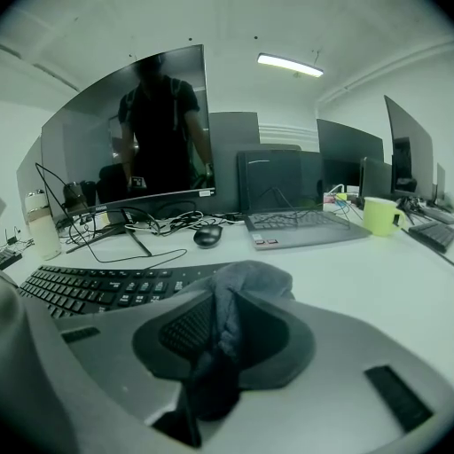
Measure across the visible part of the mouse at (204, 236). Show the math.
Actual size ≈ 5.9 cm
Opposite edges: (193, 236), (221, 236)
Apparent size = 221 - 193 = 28 px
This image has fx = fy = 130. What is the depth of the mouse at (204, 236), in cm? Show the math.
Distance from the camera = focal length × actual size / apparent size = 130 × 5.9 / 28 = 27.4 cm
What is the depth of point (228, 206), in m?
0.471
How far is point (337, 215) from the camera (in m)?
0.380
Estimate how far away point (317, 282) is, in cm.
15.4
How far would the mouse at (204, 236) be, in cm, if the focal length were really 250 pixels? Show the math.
Distance from the camera = focal length × actual size / apparent size = 250 × 5.9 / 28 = 52.7 cm
